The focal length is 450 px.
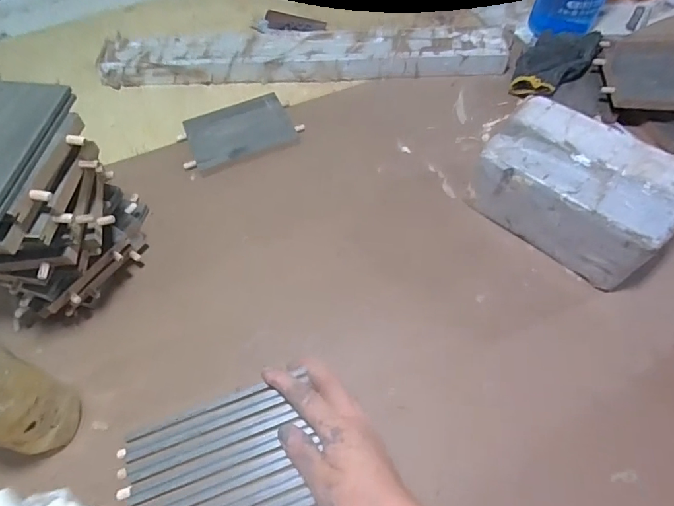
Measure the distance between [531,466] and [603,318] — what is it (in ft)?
0.610

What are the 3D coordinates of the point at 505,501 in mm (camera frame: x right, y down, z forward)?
(155, 230, 426)

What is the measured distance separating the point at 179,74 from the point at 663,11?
0.877 metres

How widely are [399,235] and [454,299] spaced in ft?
0.352

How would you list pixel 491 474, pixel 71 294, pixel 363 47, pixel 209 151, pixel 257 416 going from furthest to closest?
pixel 363 47 > pixel 209 151 > pixel 71 294 > pixel 491 474 > pixel 257 416

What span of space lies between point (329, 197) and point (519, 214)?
0.237m

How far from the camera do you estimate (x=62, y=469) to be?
0.442 meters

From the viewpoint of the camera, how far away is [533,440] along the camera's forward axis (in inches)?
17.87

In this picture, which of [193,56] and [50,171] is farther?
[193,56]

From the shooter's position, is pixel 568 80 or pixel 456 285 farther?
pixel 568 80

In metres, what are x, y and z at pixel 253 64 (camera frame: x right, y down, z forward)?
(-0.139, -0.310, 0.725)

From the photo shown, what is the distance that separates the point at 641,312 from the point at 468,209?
222mm

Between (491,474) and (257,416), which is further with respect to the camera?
(491,474)

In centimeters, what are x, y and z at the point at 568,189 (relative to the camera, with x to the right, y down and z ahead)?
(24.2, -6.6, 48.9)

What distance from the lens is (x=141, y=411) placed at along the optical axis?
47.3 centimetres

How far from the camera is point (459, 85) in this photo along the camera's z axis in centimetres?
73.4

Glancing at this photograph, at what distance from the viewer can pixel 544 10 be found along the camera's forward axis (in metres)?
0.788

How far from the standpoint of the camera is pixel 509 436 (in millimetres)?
454

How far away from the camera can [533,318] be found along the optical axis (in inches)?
20.26

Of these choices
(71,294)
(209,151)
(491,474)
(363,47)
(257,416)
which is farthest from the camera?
(363,47)

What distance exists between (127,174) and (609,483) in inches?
27.07

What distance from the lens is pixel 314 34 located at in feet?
2.469

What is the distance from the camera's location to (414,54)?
719mm
